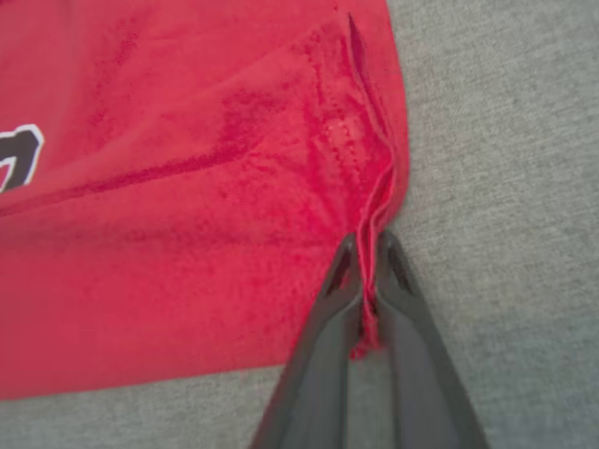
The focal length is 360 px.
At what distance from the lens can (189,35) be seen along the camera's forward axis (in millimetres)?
134

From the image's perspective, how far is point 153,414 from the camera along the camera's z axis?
113 mm

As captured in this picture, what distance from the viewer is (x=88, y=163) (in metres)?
0.132

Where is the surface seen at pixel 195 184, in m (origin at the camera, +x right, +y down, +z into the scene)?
(-0.032, -0.013, 0.117)

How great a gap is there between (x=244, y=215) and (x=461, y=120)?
0.068 metres

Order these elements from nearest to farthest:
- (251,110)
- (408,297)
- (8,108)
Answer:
(408,297) → (251,110) → (8,108)

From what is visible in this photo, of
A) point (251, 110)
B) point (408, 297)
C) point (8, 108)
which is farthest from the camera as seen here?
point (8, 108)

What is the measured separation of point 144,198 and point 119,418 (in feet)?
0.223

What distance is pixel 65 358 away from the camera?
12.6 cm

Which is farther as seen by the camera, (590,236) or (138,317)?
(138,317)

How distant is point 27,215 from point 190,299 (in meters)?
0.072

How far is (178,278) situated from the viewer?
0.378 feet

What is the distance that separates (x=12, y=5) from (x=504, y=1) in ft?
0.768

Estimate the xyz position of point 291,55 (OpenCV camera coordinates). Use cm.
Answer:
(-0.2, -5.3, 11.1)

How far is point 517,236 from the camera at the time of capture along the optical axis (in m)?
0.082

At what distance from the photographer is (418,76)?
100 millimetres

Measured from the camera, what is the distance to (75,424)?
0.407ft

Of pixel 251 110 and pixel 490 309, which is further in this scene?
pixel 251 110

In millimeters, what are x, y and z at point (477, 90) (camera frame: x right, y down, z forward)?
(50, -38, 93)

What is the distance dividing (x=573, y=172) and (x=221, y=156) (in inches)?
3.95

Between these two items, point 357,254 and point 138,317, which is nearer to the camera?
point 357,254

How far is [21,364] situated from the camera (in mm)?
133

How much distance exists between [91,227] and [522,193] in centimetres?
13.1
